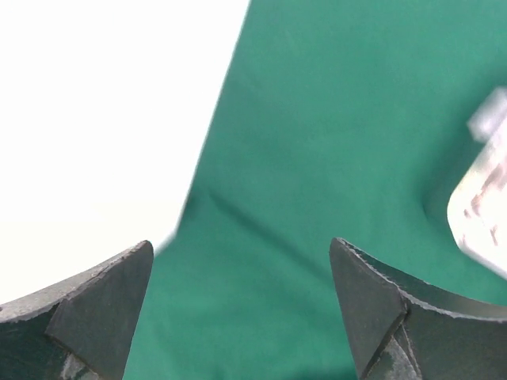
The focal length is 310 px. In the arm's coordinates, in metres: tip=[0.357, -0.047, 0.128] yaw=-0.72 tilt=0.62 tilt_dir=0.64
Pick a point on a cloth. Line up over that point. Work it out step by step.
Cloth: at (347, 99)
Going straight down, the gripper lands at: (226, 191)
Error right in the picture ≈ 0.101 m
Error up in the picture ≈ 0.074 m
Picture right, in the arm's axes = (cos(yaw), sin(yaw)) = (cos(-0.72), sin(-0.72)) = (0.752, -0.659)
Picture up, in the arm's axes = (-sin(yaw), cos(yaw)) = (0.659, 0.752)
Move = error right * picture right + error up * picture up = 0.101 * (0.752, -0.659) + 0.074 * (0.659, 0.752) = (0.125, -0.011) m
Target = tip + move = (0.357, -0.047) + (0.125, -0.011) = (0.482, -0.058) m
Distance to move = sqrt(0.125^2 + (-0.011)^2) = 0.125 m
Lined up to begin with (within 0.02 m)? 0.125 >= 0.02, so no
